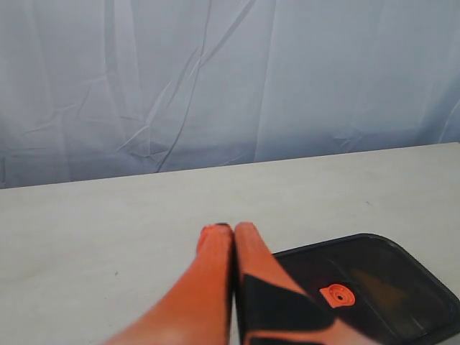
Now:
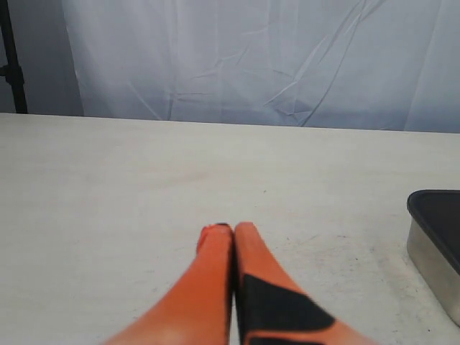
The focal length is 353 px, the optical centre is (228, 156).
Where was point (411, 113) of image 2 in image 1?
[259, 142]
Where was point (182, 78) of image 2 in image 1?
[11, 134]
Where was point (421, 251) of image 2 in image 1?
hidden
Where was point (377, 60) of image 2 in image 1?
[222, 100]
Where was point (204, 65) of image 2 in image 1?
[37, 118]
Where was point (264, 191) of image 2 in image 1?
[115, 274]
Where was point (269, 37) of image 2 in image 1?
[110, 84]
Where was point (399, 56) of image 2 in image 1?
[241, 95]
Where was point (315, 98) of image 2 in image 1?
[170, 139]
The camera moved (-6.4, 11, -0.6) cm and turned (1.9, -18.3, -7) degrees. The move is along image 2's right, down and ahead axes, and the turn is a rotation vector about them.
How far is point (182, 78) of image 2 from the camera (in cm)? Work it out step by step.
Same point in image 1: (11, 134)
Lens distortion: small
With the camera's turn undone = (11, 134) rotated by (-1.9, 18.3, 7) degrees = (148, 131)
Parallax in y = 131 - 78 = 53 px
Pixels from centre = 131 - 156 = -25 px
Depth = (focal length · move down - pixels from centre · move ahead) / parallax = (353 · 11 - (-25) · (-0.6)) / 53 = (3883 - 15) / 53 = 3868 / 53 = 73.0 cm
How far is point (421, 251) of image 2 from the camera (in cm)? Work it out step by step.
Same point in image 1: hidden, so can't triangulate
Estimated depth ≈ 36.4 cm
